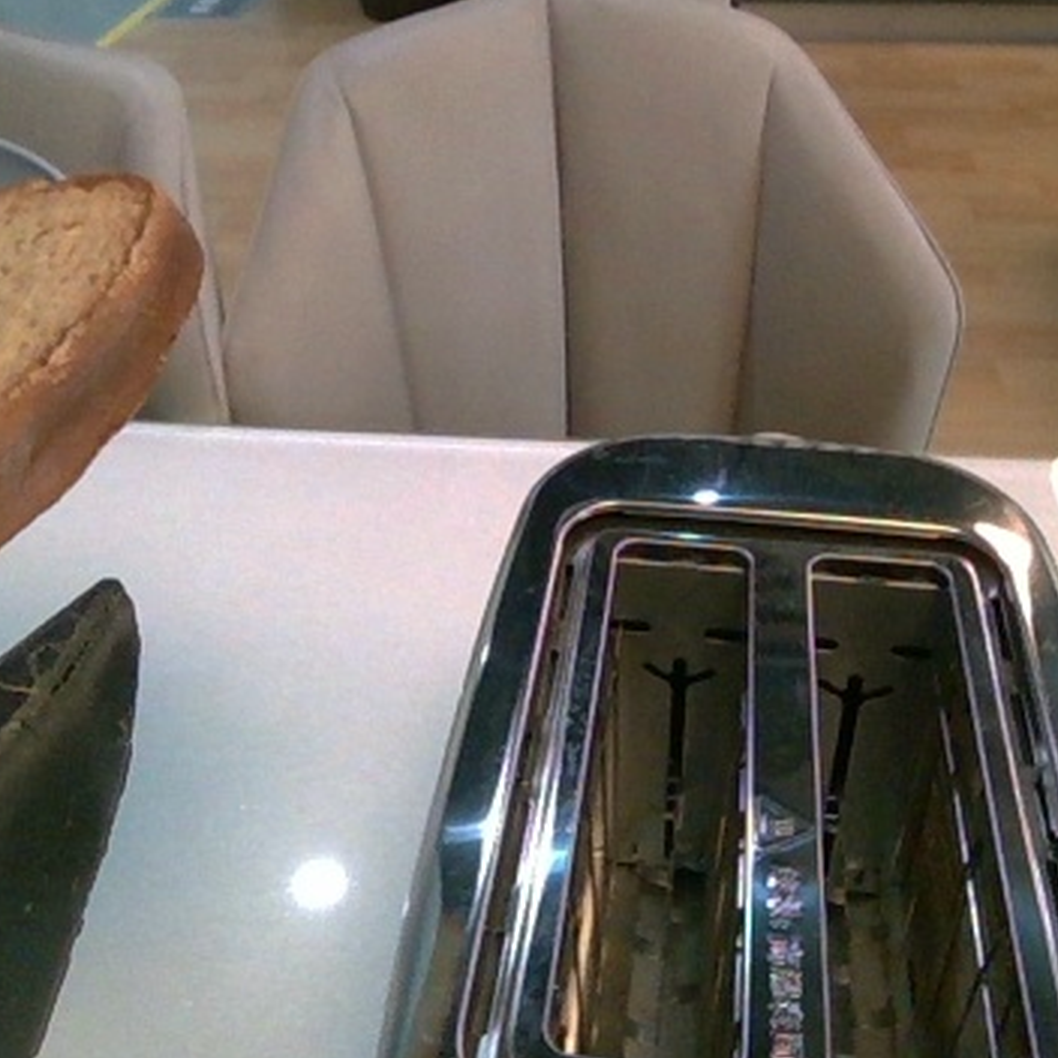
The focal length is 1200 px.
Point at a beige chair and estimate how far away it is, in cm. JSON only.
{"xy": [590, 214], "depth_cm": 88.1}
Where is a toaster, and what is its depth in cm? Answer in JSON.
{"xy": [770, 770], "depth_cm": 26.7}
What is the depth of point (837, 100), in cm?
86.3
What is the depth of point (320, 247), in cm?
80.9
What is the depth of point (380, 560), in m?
0.623
